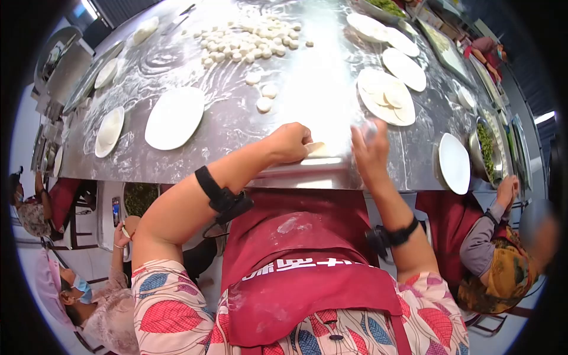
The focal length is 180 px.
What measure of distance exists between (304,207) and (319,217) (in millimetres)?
52

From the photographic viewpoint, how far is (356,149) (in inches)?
11.79

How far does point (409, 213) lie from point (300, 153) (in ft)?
0.790

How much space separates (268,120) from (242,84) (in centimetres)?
12.9

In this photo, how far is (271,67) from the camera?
1.364 feet

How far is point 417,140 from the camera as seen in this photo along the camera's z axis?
1.320ft

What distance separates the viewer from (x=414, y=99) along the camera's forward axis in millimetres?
423

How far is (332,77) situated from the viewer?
0.413m

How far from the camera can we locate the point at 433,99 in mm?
430

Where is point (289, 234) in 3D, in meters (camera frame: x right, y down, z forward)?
(0.005, 0.104, 0.353)

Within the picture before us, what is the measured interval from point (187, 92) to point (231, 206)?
338mm

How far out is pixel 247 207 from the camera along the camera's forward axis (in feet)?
0.983

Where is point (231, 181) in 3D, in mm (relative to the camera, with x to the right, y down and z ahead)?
(-76, -1, 240)

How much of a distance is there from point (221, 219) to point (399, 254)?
35.0 cm

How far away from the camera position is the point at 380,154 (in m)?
0.276

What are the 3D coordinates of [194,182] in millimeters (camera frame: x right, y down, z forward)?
(-123, -1, 217)

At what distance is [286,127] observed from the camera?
0.286 metres

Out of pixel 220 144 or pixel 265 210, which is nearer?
pixel 220 144

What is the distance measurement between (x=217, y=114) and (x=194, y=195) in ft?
0.848
